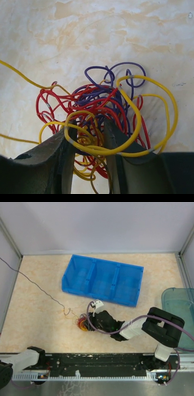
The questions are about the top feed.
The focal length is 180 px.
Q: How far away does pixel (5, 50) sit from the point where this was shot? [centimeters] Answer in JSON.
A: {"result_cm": 29.1}
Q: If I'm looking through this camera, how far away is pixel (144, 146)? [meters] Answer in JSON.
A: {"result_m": 0.160}
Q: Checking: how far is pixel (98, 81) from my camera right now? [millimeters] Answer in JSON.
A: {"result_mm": 199}
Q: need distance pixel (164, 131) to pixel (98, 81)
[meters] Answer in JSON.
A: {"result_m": 0.088}
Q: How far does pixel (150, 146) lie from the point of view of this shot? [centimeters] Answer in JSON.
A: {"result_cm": 15.8}
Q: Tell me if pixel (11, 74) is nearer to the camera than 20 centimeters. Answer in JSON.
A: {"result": false}
